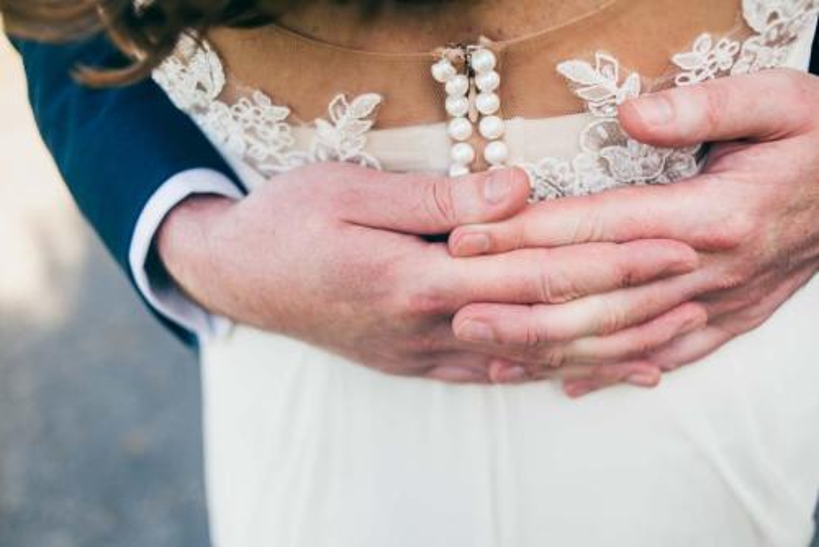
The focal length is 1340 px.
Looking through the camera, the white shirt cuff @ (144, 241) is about 47.9 centimetres away.
